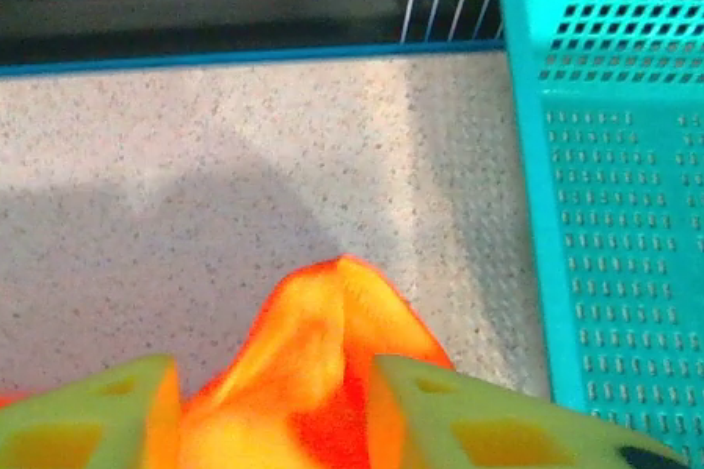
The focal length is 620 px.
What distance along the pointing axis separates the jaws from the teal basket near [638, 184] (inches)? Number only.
11.3
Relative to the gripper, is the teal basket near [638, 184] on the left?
no
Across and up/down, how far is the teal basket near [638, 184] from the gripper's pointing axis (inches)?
9.7 to the right / 4.8 down
